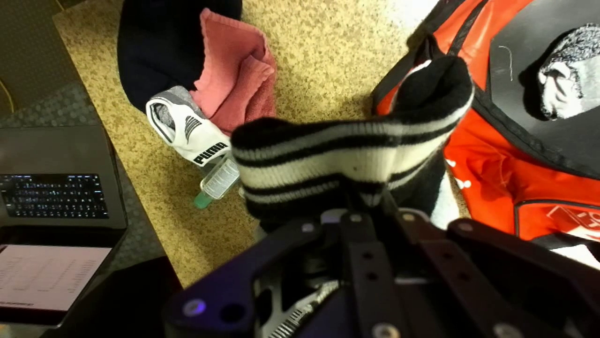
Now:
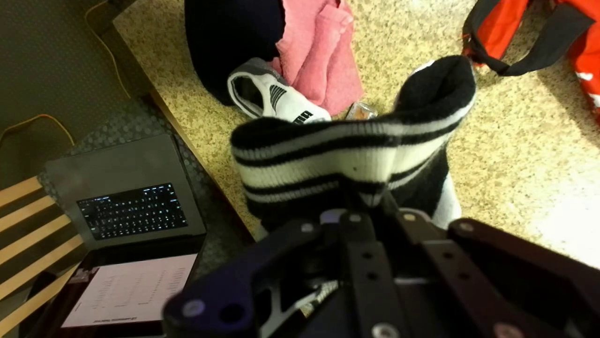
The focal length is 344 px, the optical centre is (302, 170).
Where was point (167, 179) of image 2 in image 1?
[94, 170]
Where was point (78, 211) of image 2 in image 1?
out of view
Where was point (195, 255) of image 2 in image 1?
[109, 249]
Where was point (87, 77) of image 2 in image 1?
[40, 42]
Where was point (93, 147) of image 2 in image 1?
[22, 123]
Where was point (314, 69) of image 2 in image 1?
[232, 108]
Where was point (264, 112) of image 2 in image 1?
[175, 139]
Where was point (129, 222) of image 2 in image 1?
[48, 205]
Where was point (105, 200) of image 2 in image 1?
[26, 179]
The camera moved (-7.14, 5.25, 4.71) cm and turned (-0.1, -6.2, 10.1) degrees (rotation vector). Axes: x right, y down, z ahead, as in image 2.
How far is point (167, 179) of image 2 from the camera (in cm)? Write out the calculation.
Same point in image 1: (94, 170)
Lens distortion: small
Corrected for the turn = (94, 170) rotated by (0.1, 6.2, -10.1) degrees = (145, 201)
Parallax in x = 145 - 167 = -22 px
Pixels from centre = 145 - 302 = -157 px
Depth = (focal length · move right - pixels from centre · move ahead) / parallax = (344 · (-7.14) - (-157) · 4.71) / (-22) = (-2456.16 - (-739.47)) / (-22) = -1716.69 / (-22) = 78.0 cm
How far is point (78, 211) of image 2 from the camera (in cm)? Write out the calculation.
Same point in image 1: out of view, so can't triangulate
Depth by eye ≈ 87.3 cm
